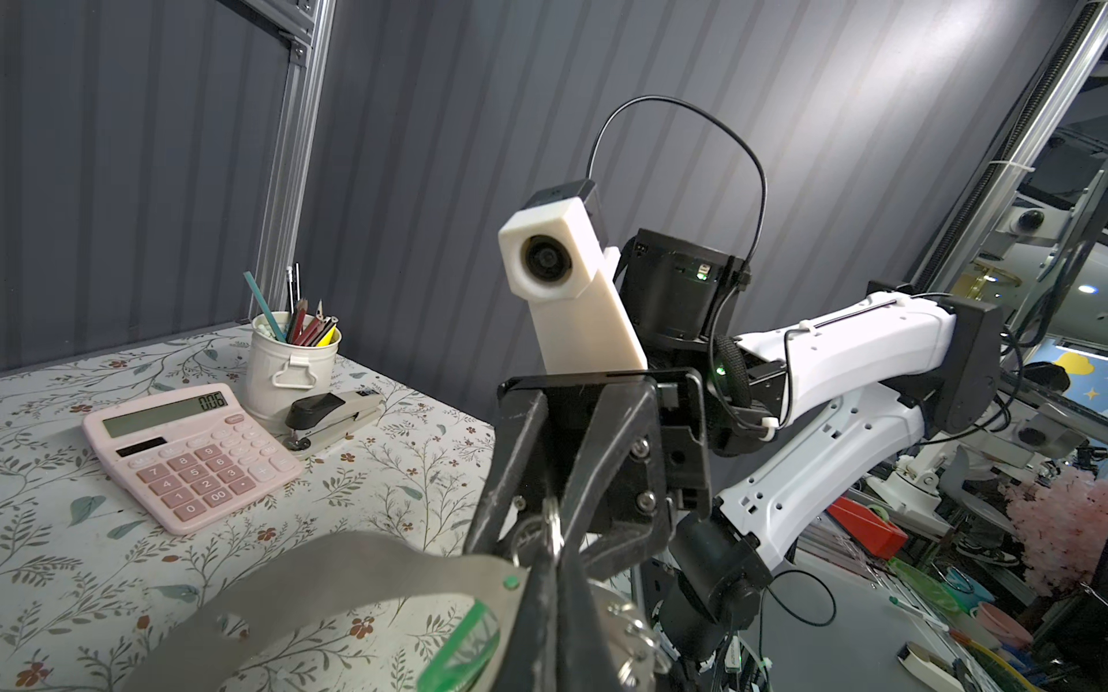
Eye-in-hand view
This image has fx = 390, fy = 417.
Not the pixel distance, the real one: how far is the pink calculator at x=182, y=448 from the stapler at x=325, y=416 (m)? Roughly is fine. 0.12m
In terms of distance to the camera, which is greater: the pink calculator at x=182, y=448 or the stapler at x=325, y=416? the stapler
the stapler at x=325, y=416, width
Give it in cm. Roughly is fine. 6cm
